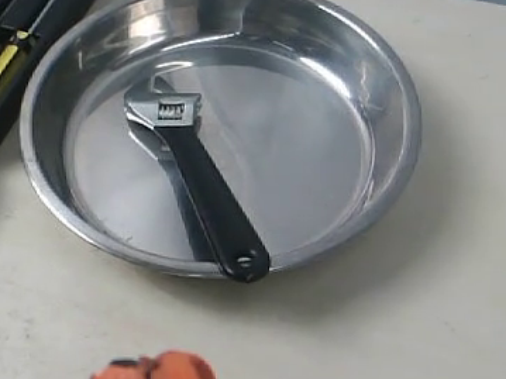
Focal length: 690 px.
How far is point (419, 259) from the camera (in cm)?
39.1
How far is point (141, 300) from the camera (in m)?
0.388
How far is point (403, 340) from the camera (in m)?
0.364
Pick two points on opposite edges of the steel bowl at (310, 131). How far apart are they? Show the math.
Physical size ≈ 23.1 cm
Edge pixels: (20, 128), (419, 128)
Size in the image = 419 - 20 = 399 px
